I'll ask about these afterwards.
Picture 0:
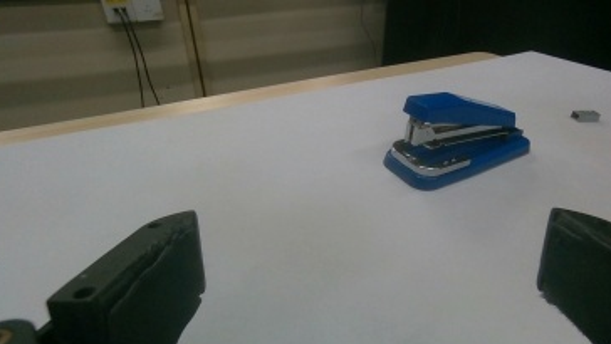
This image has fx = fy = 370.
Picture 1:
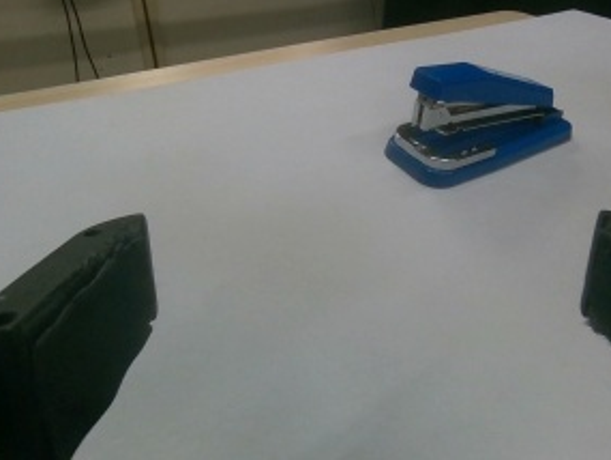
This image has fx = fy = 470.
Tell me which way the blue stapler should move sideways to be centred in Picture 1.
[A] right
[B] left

[B]

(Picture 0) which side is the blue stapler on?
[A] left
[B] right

[B]

